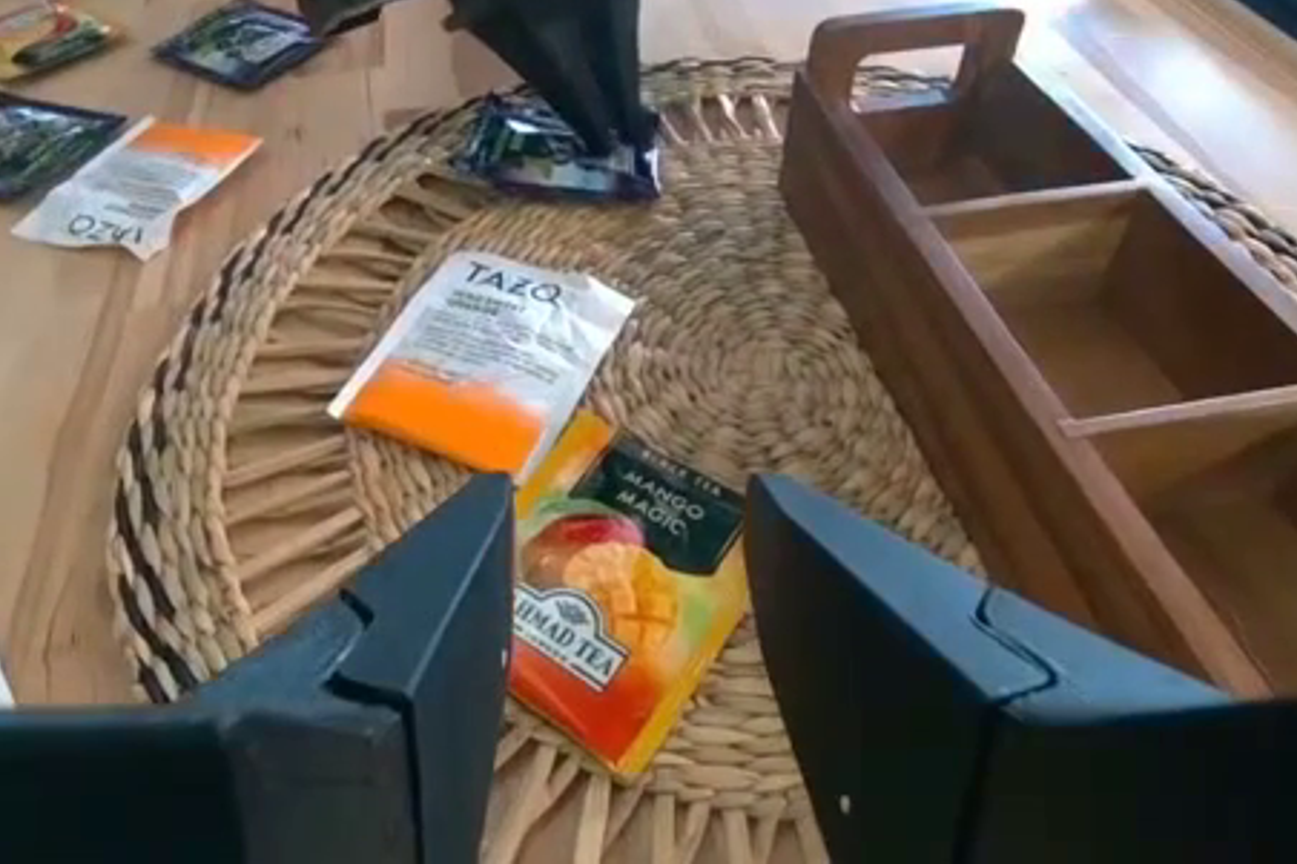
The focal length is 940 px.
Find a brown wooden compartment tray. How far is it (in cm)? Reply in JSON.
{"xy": [1200, 480], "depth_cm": 22.1}
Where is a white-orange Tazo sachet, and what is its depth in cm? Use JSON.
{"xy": [472, 377], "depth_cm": 27.8}
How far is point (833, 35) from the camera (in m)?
0.297
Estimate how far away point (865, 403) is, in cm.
26.4
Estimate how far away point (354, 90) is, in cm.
41.9
